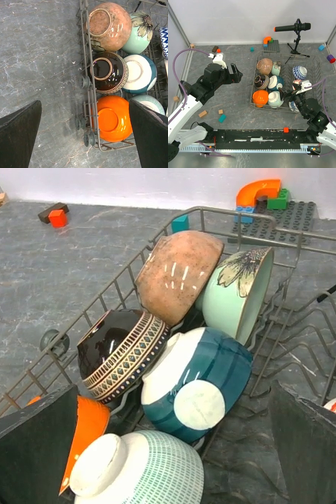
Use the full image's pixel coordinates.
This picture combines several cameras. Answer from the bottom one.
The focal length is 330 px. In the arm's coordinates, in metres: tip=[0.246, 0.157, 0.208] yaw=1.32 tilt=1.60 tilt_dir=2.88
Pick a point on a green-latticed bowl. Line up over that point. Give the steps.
Green-latticed bowl: at (140, 483)
Spot straight below the gripper: (197, 481)
Gap right in the image ≈ -0.036 m
Gap up in the image ≈ -0.007 m
Image right, in the arm's axes = (cos(yaw), sin(yaw)) = (cos(1.32), sin(1.32)) = (0.248, 0.969)
Image up, in the arm's axes = (-sin(yaw), cos(yaw)) = (-0.969, 0.248)
Move = gap right × image right + gap up × image up = -0.036 × (0.248, 0.969) + (-0.007) × (-0.969, 0.248) = (-0.002, -0.037) m
Target = tip + move = (0.246, 0.157) + (-0.002, -0.037) = (0.244, 0.120) m
Distance to move = √((-0.002)² + (-0.037)²) = 0.037 m
Lined up to begin with (within 0.02 m)? 0.037 ≥ 0.02, so no
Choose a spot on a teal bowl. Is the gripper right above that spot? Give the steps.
Teal bowl: at (197, 379)
Spot straight below the gripper: (197, 481)
Gap right in the image ≈ 0.006 m
Gap up in the image ≈ 0.071 m
Image right, in the arm's axes = (cos(yaw), sin(yaw)) = (cos(1.32), sin(1.32)) = (0.248, 0.969)
Image up, in the arm's axes = (-sin(yaw), cos(yaw)) = (-0.969, 0.248)
Move = gap right × image right + gap up × image up = 0.006 × (0.248, 0.969) + 0.071 × (-0.969, 0.248) = (-0.067, 0.023) m
Target = tip + move = (0.246, 0.157) + (-0.067, 0.023) = (0.179, 0.180) m
Distance to move = √((-0.067)² + 0.023²) = 0.071 m
Lined up (within 0.02 m)? 0.071 ≥ 0.02, so no
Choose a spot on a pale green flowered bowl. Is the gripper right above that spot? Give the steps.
Pale green flowered bowl: at (240, 283)
Spot straight below the gripper: (197, 481)
Gap right in the image ≈ 0.051 m
Gap up in the image ≈ 0.170 m
Image right, in the arm's axes = (cos(yaw), sin(yaw)) = (cos(1.32), sin(1.32)) = (0.248, 0.969)
Image up, in the arm's axes = (-sin(yaw), cos(yaw)) = (-0.969, 0.248)
Move = gap right × image right + gap up × image up = 0.051 × (0.248, 0.969) + 0.170 × (-0.969, 0.248) = (-0.152, 0.092) m
Target = tip + move = (0.246, 0.157) + (-0.152, 0.092) = (0.094, 0.249) m
Distance to move = √((-0.152)² + 0.092²) = 0.178 m
Lined up (within 0.02 m)? 0.178 ≥ 0.02, so no
